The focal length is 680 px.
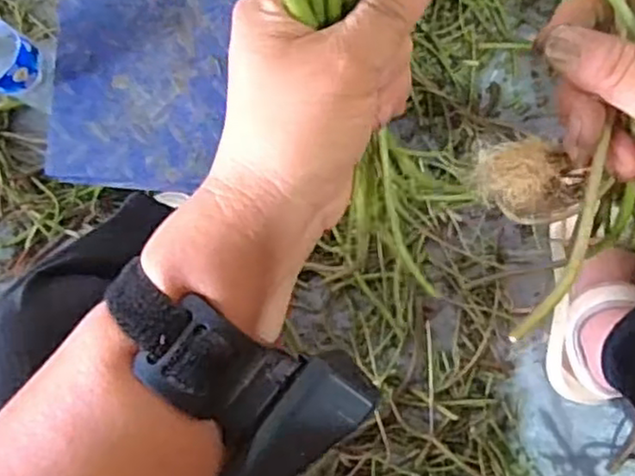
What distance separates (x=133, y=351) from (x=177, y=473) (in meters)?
0.052

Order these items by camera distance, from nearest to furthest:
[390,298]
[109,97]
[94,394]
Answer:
[94,394] < [109,97] < [390,298]

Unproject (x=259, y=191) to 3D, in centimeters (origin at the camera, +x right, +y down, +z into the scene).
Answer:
(-2.1, -1.6, 23.8)

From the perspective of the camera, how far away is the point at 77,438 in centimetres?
23.5

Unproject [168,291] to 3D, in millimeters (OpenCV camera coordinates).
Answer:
(-54, 19, 241)

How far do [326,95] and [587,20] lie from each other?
4.48 inches

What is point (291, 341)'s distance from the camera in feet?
2.473

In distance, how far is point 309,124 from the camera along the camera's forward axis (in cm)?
22.8

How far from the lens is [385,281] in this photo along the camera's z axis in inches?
29.22

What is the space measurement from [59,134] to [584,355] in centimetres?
57.1

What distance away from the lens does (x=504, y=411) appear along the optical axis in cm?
73.5

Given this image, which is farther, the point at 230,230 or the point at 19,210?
the point at 19,210

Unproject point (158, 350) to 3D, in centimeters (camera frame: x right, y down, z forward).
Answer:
(-5.6, 4.0, 23.8)

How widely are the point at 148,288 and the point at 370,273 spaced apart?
0.515m

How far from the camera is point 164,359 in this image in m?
0.237

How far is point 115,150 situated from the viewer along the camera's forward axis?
0.675 m

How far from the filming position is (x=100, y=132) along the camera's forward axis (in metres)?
0.672

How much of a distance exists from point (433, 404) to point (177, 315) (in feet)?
1.776

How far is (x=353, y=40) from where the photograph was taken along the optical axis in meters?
0.231

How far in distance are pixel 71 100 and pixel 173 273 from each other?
0.519m

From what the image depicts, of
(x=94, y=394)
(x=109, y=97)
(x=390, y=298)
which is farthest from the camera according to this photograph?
(x=390, y=298)

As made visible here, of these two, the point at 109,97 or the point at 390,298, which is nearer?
the point at 109,97
